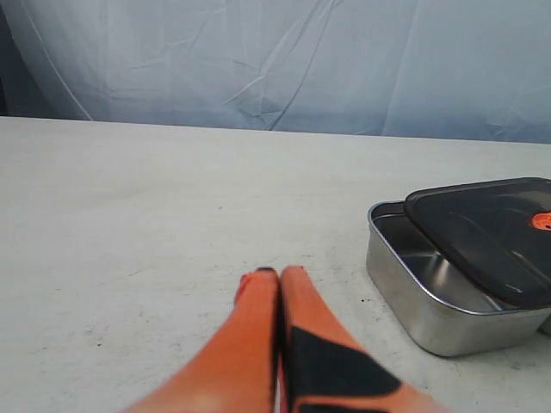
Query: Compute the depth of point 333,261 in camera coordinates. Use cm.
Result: 42.9
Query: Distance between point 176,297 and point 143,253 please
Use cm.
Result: 6.8
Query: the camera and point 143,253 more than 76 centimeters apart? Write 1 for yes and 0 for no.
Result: 0
